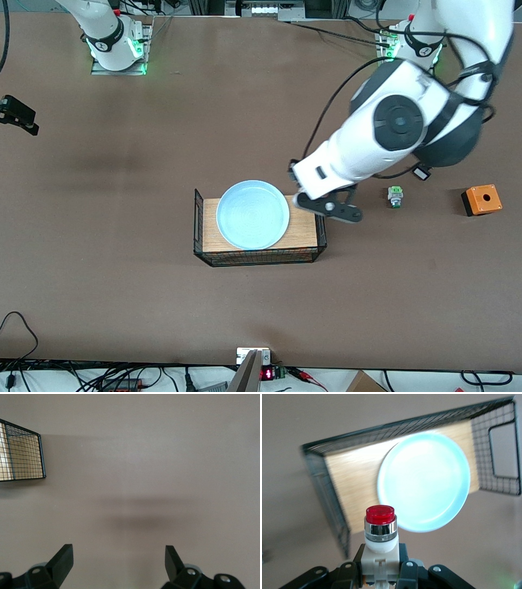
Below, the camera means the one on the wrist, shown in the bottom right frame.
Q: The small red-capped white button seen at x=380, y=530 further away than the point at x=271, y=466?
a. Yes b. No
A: b
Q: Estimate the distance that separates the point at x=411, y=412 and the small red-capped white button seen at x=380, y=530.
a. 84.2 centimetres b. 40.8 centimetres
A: b
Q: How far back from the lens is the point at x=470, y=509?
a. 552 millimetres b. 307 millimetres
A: a
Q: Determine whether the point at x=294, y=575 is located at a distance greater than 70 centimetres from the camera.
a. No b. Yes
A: a
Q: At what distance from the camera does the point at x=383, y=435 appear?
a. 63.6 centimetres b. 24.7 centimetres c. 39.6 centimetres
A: b
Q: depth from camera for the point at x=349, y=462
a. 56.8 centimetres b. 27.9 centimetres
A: b
